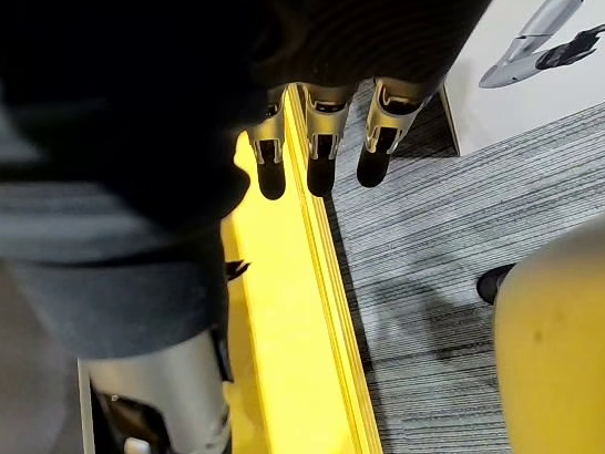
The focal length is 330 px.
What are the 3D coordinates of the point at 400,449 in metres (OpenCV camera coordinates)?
(0.162, 0.368, 0.537)

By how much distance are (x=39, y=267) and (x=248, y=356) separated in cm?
45.3

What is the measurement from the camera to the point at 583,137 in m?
0.460

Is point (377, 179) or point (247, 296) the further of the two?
point (247, 296)

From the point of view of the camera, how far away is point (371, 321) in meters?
0.587

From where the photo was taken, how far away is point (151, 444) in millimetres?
71

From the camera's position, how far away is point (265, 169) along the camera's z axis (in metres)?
0.156

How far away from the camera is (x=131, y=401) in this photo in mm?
66

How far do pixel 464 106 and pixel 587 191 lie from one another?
210 millimetres

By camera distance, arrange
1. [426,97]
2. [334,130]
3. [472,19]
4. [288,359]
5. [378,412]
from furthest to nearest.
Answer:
[378,412] > [288,359] > [334,130] > [426,97] > [472,19]

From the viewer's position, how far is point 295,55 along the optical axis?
6.1 centimetres

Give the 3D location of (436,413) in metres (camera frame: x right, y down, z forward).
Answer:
(0.212, 0.297, 0.519)

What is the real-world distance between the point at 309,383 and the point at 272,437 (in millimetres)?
94

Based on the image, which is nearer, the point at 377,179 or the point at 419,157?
the point at 377,179

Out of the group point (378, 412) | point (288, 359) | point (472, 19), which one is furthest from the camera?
point (378, 412)

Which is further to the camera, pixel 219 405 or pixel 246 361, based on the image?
pixel 246 361

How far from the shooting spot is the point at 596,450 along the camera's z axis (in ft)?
0.381

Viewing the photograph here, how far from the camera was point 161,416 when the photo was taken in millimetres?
68

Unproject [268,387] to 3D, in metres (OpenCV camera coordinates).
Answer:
(-0.046, 0.214, 0.436)

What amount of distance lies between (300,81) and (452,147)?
544mm

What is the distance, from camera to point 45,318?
0.059m

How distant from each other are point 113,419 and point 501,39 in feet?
1.269

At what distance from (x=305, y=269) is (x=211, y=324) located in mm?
377
